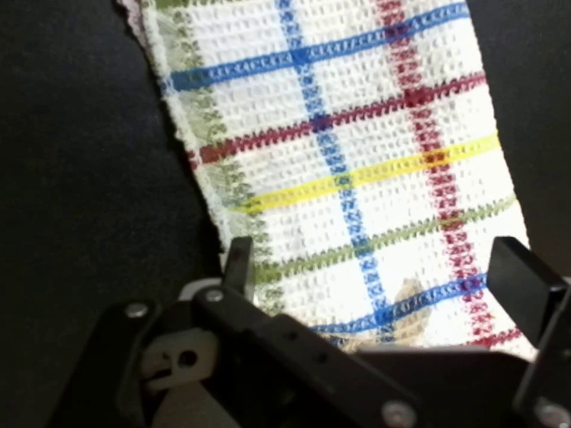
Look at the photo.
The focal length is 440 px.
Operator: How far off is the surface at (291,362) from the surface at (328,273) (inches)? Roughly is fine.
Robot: 4
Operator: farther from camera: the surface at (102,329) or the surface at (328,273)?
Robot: surface at (328,273)
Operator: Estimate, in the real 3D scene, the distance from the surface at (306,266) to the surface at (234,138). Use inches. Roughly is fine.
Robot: 2
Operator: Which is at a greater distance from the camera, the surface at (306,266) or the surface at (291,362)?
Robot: surface at (306,266)
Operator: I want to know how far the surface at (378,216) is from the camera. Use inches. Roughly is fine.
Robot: 7
